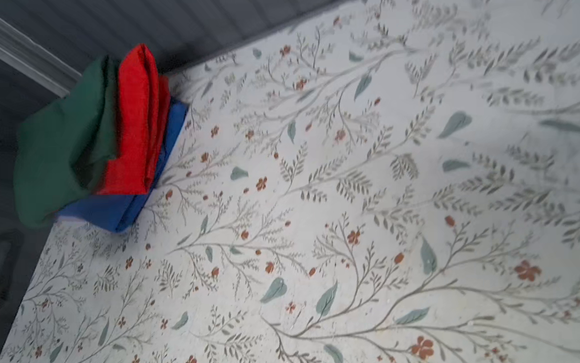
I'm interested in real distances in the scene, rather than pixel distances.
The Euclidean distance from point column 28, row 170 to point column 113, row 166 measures 7.7in.
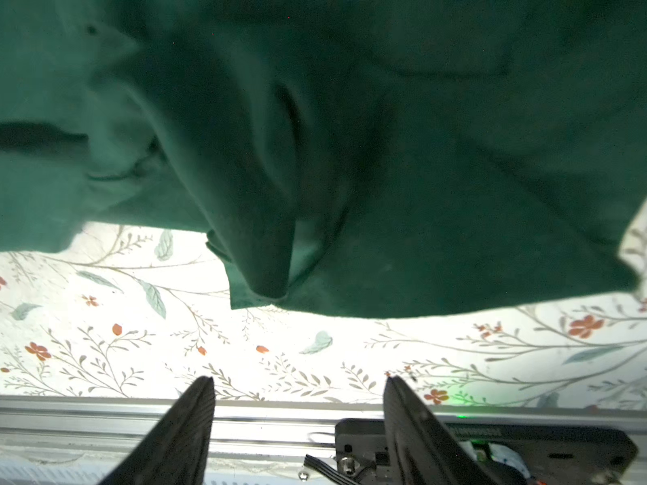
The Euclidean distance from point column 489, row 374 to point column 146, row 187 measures 8.8in.
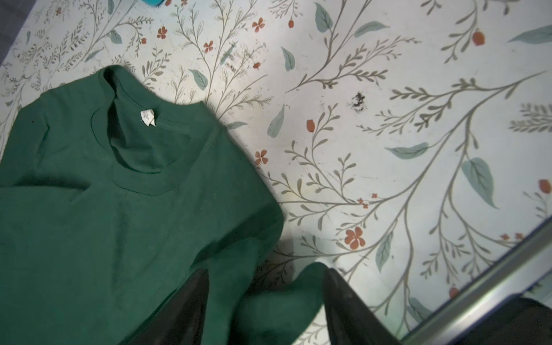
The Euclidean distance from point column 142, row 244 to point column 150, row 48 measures 9.1in.
